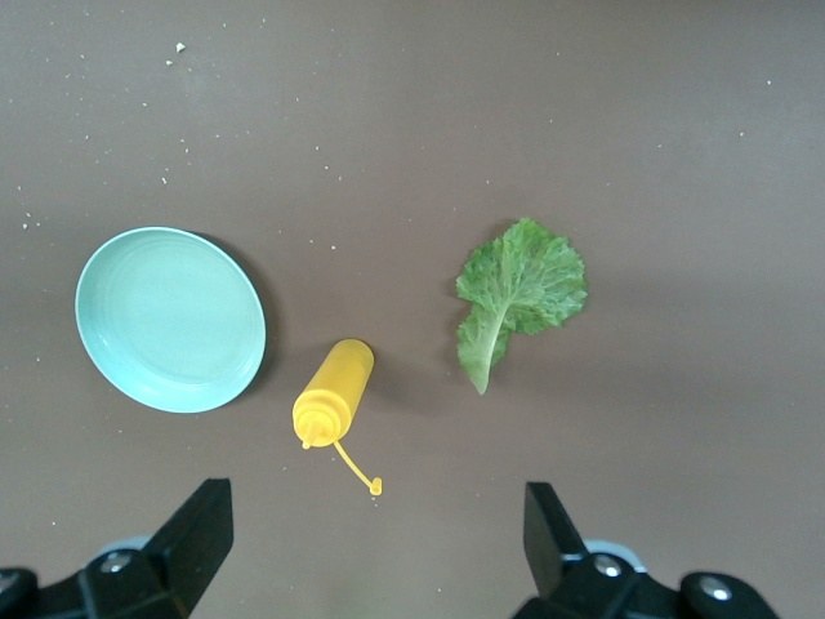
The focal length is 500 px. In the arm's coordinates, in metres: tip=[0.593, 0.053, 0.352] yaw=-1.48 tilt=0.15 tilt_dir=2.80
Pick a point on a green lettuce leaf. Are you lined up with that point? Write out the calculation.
Green lettuce leaf: pixel (522, 283)
Going straight down, the gripper lands at: (422, 284)
Error right in the image ~ 0.097 m
Error up in the image ~ 0.005 m
Image right, in the arm's axes = (cos(yaw), sin(yaw)) = (cos(-1.48), sin(-1.48)) = (0.091, -0.996)
Image up, in the arm's axes = (-sin(yaw), cos(yaw)) = (0.996, 0.091)
Move = error right * image right + error up * image up = 0.097 * (0.091, -0.996) + 0.005 * (0.996, 0.091) = (0.014, -0.096) m
New position = tip + move = (0.593, 0.053) + (0.014, -0.096) = (0.607, -0.043) m
Distance to move = sqrt(0.014**2 + (-0.096)**2) = 0.097 m
Lined up (within 0.02 m)? 0.097 >= 0.02, so no
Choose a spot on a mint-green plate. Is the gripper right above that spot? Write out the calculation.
Mint-green plate: pixel (168, 310)
Going straight down, the gripper lands at: (422, 284)
Error right in the image ~ -0.267 m
Error up in the image ~ -0.025 m
Image right, in the arm's axes = (cos(yaw), sin(yaw)) = (cos(-1.48), sin(-1.48)) = (0.091, -0.996)
Image up, in the arm's axes = (-sin(yaw), cos(yaw)) = (0.996, 0.091)
Move = error right * image right + error up * image up = -0.267 * (0.091, -0.996) + (-0.025) * (0.996, 0.091) = (-0.049, 0.264) m
New position = tip + move = (0.593, 0.053) + (-0.049, 0.264) = (0.544, 0.317) m
Distance to move = sqrt((-0.049)**2 + 0.264**2) = 0.269 m
Lined up (within 0.02 m)? 0.269 >= 0.02, so no
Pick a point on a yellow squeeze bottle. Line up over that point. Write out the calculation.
Yellow squeeze bottle: pixel (325, 409)
Going straight down, the gripper lands at: (422, 284)
Error right in the image ~ -0.071 m
Error up in the image ~ -0.069 m
Image right, in the arm's axes = (cos(yaw), sin(yaw)) = (cos(-1.48), sin(-1.48)) = (0.091, -0.996)
Image up, in the arm's axes = (-sin(yaw), cos(yaw)) = (0.996, 0.091)
Move = error right * image right + error up * image up = -0.071 * (0.091, -0.996) + (-0.069) * (0.996, 0.091) = (-0.075, 0.064) m
New position = tip + move = (0.593, 0.053) + (-0.075, 0.064) = (0.518, 0.117) m
Distance to move = sqrt((-0.075)**2 + 0.064**2) = 0.099 m
Lined up already (within 0.02 m)? 0.099 >= 0.02, so no
